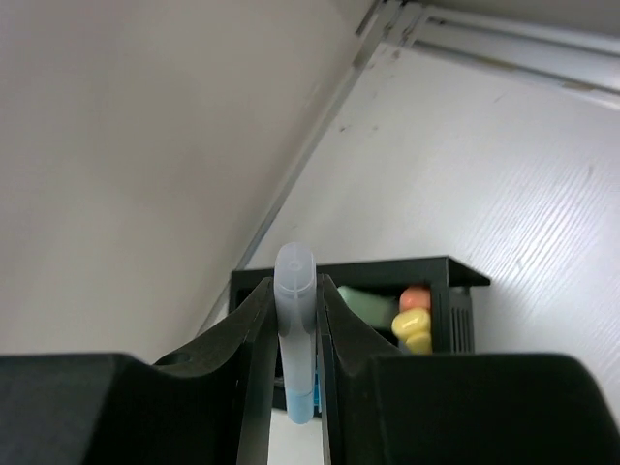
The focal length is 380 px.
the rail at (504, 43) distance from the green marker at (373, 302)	30.0 centimeters
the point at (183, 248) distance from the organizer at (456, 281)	32.2 centimeters
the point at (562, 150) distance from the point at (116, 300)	47.8 centimeters
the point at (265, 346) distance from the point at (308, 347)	4.3 centimeters
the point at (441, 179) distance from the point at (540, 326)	15.7 centimeters
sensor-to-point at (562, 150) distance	31.8 centimeters
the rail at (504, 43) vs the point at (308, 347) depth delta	24.1 centimeters
